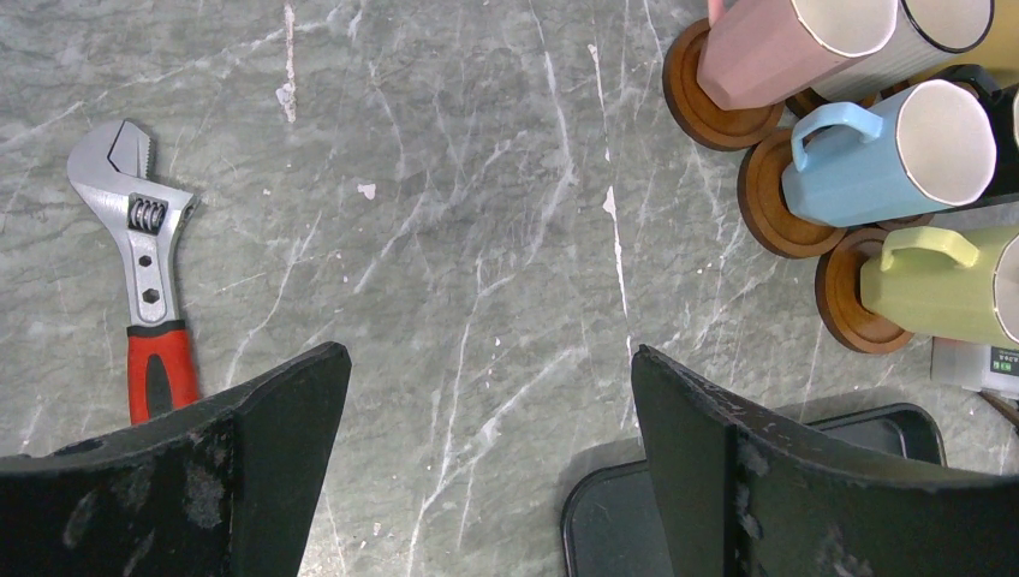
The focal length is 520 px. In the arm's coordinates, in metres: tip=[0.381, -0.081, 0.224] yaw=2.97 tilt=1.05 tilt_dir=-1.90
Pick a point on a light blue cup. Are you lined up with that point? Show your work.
Light blue cup: pixel (904, 155)
Going straight down, the gripper lands at: (415, 358)
Offset right in the image ~ 0.284 m
Offset up in the image ~ 0.128 m
Image right, in the arm's axes = (cos(yaw), sin(yaw)) = (cos(2.97), sin(2.97)) = (-0.985, 0.171)
Image up, in the arm's axes = (-sin(yaw), cos(yaw)) = (-0.171, -0.985)
Move = offset right * image right + offset up * image up = 0.284 * (-0.985, 0.171) + 0.128 * (-0.171, -0.985) = (-0.302, -0.078) m
Goal = tip + move = (0.381, -0.081) + (-0.302, -0.078) = (0.079, -0.159) m
Distance to move = sqrt((-0.302)**2 + (-0.078)**2) = 0.312 m
Lined up (within 0.02 m)? 0.312 >= 0.02, so no
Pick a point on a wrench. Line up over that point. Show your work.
Wrench: pixel (143, 209)
Going straight down, the gripper lands at: (415, 358)
Offset right in the image ~ -0.164 m
Offset up in the image ~ 0.084 m
Image right, in the arm's axes = (cos(yaw), sin(yaw)) = (cos(2.97), sin(2.97)) = (-0.985, 0.171)
Image up, in the arm's axes = (-sin(yaw), cos(yaw)) = (-0.171, -0.985)
Move = offset right * image right + offset up * image up = -0.164 * (-0.985, 0.171) + 0.084 * (-0.171, -0.985) = (0.147, -0.111) m
Goal = tip + move = (0.381, -0.081) + (0.147, -0.111) = (0.528, -0.192) m
Distance to move = sqrt(0.147**2 + (-0.111)**2) = 0.184 m
Lined up before moving (within 0.02 m)? 0.184 >= 0.02, so no
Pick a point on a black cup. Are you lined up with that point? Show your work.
Black cup: pixel (982, 78)
Going straight down, the gripper lands at: (415, 358)
Offset right in the image ~ 0.374 m
Offset up in the image ~ 0.198 m
Image right, in the arm's axes = (cos(yaw), sin(yaw)) = (cos(2.97), sin(2.97)) = (-0.985, 0.171)
Image up, in the arm's axes = (-sin(yaw), cos(yaw)) = (-0.171, -0.985)
Move = offset right * image right + offset up * image up = 0.374 * (-0.985, 0.171) + 0.198 * (-0.171, -0.985) = (-0.402, -0.131) m
Goal = tip + move = (0.381, -0.081) + (-0.402, -0.131) = (-0.021, -0.212) m
Distance to move = sqrt((-0.402)**2 + (-0.131)**2) = 0.423 m
Lined up (within 0.02 m)? 0.423 >= 0.02, so no
